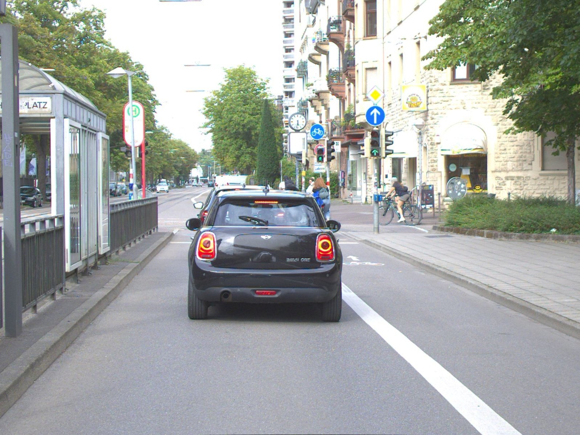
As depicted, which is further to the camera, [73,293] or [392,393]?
[73,293]

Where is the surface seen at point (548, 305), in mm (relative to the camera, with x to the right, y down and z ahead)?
(3103, 1052, 14897)

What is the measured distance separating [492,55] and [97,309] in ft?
58.1

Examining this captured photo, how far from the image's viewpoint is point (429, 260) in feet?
76.9

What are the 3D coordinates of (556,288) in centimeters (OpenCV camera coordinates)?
(361, 95, 1676)

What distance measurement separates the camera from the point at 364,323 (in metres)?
13.8

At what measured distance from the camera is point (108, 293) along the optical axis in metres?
15.3

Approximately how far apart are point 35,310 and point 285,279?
2.54m

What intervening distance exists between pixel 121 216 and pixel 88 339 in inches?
384

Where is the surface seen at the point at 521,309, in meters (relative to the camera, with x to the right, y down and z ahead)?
(2.87, 1.13, 15.39)

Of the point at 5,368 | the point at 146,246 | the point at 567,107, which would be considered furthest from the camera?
the point at 567,107

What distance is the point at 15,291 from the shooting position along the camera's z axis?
11.0 meters

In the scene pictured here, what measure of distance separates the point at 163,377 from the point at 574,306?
6.64 metres

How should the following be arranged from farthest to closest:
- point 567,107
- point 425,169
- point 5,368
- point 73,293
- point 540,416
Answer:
point 425,169 → point 567,107 → point 73,293 → point 5,368 → point 540,416

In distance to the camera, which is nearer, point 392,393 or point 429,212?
point 392,393

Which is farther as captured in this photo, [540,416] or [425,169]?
[425,169]

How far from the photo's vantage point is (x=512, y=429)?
782cm

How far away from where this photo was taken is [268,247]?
1289cm

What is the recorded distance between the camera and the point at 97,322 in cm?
1288

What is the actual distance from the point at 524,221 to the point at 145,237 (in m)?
8.50

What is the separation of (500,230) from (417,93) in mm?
20450

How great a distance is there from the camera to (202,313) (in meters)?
13.1

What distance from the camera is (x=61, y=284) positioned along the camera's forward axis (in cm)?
1398
